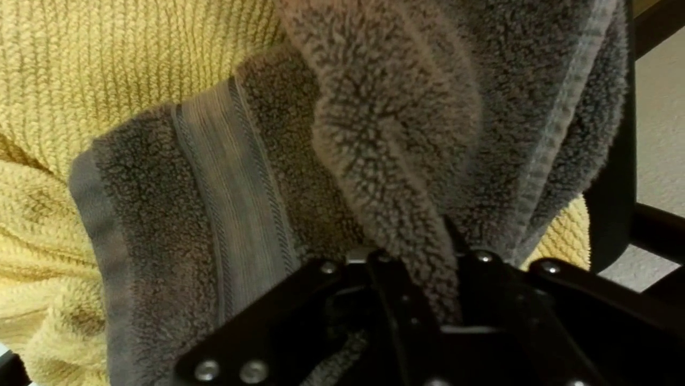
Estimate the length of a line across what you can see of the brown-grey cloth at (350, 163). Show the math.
Physical size ≈ 24.9 cm
Opposite edges: (84, 222), (621, 105)
Size in pixels = √((621 − 84)² + (222 − 105)²) = 550 px
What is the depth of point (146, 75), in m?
0.205
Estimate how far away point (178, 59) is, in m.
0.204
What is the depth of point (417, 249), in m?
0.134
